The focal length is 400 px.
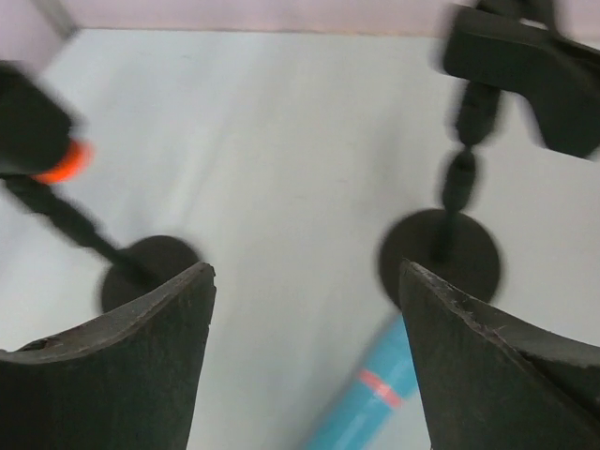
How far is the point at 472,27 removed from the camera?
154 mm

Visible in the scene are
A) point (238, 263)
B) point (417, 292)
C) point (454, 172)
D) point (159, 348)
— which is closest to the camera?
point (159, 348)

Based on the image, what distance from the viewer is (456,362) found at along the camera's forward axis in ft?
0.308

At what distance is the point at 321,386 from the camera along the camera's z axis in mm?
327

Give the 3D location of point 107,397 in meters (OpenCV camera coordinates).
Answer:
(-0.034, 0.030, 0.071)

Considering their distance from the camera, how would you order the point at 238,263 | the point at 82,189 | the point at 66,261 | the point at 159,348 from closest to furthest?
the point at 159,348, the point at 238,263, the point at 66,261, the point at 82,189

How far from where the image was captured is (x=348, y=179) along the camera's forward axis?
431mm

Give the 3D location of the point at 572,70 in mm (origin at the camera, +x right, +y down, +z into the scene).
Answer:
(96, -54, 139)

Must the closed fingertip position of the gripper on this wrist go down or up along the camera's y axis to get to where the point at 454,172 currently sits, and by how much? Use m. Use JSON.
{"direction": "up", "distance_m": 0.050}

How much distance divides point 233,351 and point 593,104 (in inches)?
12.26

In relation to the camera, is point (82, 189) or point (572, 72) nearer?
point (572, 72)

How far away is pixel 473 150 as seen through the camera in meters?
0.229

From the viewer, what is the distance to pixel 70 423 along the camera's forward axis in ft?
0.202

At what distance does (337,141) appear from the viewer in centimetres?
46.2

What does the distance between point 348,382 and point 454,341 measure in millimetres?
251

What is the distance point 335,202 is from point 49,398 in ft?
1.223

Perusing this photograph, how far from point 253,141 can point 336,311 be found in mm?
236

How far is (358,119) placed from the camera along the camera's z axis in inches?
18.68

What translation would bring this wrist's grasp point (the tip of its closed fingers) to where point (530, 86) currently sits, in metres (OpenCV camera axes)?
(0.089, -0.072, 0.007)

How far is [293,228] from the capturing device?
0.411 m

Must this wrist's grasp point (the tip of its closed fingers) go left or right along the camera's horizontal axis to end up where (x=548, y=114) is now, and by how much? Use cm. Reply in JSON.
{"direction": "right", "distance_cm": 9.6}

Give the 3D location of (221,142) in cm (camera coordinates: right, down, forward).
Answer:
(-9.5, -10.1, 49.5)

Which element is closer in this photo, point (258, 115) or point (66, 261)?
point (66, 261)

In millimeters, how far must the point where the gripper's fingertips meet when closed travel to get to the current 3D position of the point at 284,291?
233

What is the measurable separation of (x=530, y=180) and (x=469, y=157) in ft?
0.673

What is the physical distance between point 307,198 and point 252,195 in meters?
0.061

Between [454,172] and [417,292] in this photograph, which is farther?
[454,172]
